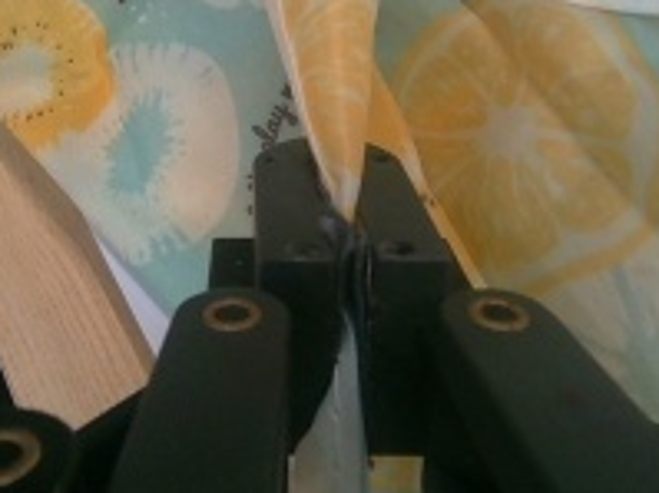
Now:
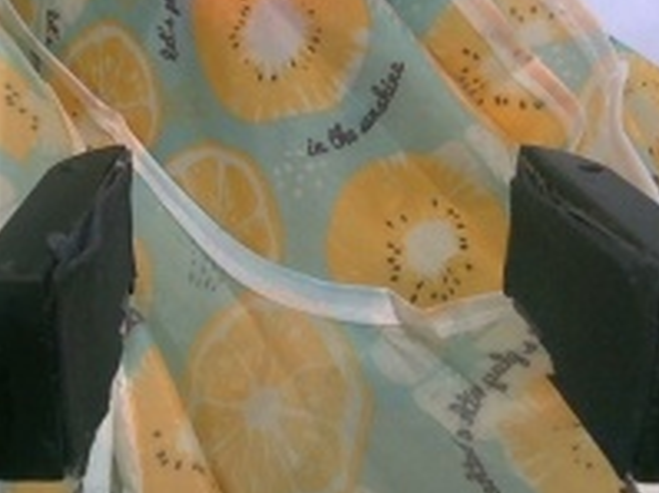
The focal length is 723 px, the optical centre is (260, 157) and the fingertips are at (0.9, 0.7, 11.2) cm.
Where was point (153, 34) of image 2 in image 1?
out of view
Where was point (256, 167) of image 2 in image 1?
out of view
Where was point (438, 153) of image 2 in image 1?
out of view
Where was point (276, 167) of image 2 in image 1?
out of view
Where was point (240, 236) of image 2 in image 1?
out of view
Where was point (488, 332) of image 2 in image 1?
out of view
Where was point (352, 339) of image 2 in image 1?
[639, 34]
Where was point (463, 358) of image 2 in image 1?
out of view
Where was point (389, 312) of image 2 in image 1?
out of view
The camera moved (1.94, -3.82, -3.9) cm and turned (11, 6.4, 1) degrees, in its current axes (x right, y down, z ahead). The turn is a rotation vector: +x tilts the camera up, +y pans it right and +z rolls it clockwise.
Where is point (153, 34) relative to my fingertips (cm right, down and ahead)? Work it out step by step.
Same point in image 1: out of view, so can't triangulate
Estimated depth: about 19.8 cm
Right of the camera = (x - centre x) * depth / focal length = (153 - 260) * 19.8 / 723 = -2.9 cm
Down from the camera = (y - centre y) * depth / focal length = (34 - 157) * 19.8 / 723 = -3.4 cm
From the fingertips = (right, down, depth) - fingertips = (-2.9, -3.4, 19.8) - (0.9, 0.7, 11.2) = (-3.8, -4.1, 8.6) cm
Between the fingers? no
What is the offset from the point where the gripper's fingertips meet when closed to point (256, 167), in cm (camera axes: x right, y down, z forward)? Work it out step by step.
Same point in image 1: out of view, so can't triangulate
Estimated depth: about 17.8 cm
Right of the camera = (x - centre x) * depth / focal length = (256 - 260) * 17.8 / 723 = -0.1 cm
Down from the camera = (y - centre y) * depth / focal length = (167 - 157) * 17.8 / 723 = 0.2 cm
From the fingertips = (right, down, depth) - fingertips = (-0.1, 0.2, 17.8) - (0.9, 0.7, 11.2) = (-1.0, -0.5, 6.6) cm
Between the fingers? no
